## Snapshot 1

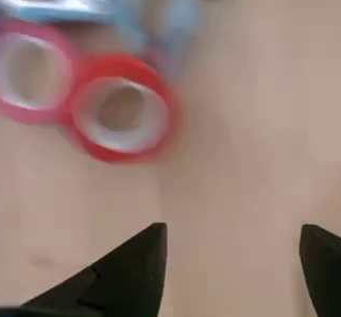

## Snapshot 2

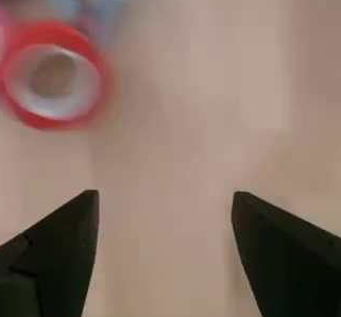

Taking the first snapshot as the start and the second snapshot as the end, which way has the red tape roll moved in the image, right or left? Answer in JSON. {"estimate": "left"}
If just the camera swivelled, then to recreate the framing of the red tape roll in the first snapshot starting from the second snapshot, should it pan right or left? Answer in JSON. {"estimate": "left"}
